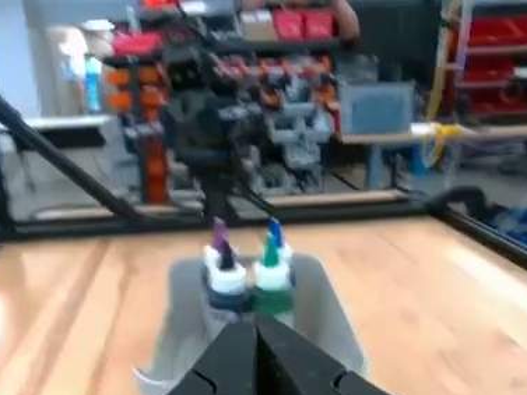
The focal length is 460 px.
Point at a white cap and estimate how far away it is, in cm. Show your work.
Pixel: (227, 279)
Opposite edges: (210, 278), (246, 278)
Size in pixels = 246 − 210 = 36 px
Actual size ≈ 2.8 cm
Depth = focal length × actual size / size in pixels = 460 × 2.8 / 36 = 35.8 cm
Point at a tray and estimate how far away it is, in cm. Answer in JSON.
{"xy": [320, 316], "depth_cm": 40.0}
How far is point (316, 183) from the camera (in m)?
2.369
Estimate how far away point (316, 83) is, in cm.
218.4
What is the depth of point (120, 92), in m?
2.524
